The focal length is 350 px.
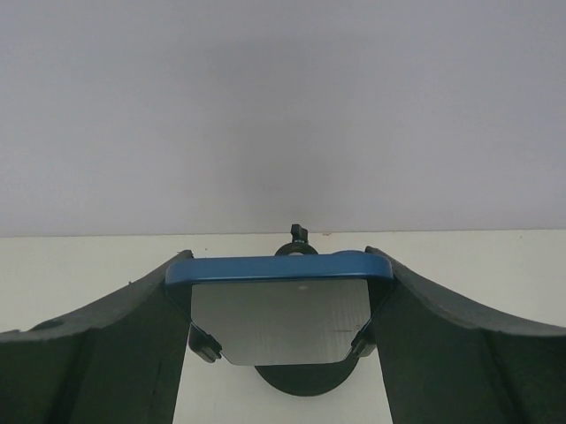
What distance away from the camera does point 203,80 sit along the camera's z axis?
230 millimetres

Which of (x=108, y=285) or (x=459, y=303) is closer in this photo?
(x=459, y=303)

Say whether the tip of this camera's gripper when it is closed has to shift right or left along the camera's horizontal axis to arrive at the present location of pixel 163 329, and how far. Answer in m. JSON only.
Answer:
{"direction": "left", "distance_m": 0.036}

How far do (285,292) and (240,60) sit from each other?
6.64 inches

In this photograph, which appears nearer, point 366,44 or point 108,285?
point 366,44

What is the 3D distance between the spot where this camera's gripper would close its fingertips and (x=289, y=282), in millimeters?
52

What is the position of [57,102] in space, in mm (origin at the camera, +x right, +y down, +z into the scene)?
(-166, -84, 250)

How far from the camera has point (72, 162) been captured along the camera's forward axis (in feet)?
1.014

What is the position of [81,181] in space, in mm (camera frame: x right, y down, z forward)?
(-197, -34, 333)

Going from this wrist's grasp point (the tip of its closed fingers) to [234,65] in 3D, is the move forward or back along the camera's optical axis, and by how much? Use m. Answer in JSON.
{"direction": "forward", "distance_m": 0.071}

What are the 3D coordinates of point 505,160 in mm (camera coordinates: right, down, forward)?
(184, -47, 283)

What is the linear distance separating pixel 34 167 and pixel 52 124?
7.4 centimetres

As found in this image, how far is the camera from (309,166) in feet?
0.994

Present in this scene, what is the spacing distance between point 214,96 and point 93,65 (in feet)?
0.261

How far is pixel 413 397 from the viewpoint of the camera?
0.311 ft

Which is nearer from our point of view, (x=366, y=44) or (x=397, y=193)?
(x=366, y=44)

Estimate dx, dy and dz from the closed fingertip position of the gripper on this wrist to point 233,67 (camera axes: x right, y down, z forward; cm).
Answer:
(-3.1, -11.4, 7.2)

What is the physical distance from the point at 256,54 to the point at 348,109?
7.6 cm

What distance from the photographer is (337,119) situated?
0.835 ft

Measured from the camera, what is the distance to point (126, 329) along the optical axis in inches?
3.21

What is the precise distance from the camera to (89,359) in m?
0.067

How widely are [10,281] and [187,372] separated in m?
0.239

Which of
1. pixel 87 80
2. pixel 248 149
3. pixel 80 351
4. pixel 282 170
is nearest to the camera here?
pixel 80 351

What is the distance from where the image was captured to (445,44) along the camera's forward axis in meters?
0.205

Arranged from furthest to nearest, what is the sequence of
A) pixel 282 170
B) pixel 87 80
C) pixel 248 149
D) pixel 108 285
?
pixel 108 285, pixel 282 170, pixel 248 149, pixel 87 80

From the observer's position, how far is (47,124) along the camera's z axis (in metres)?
0.270
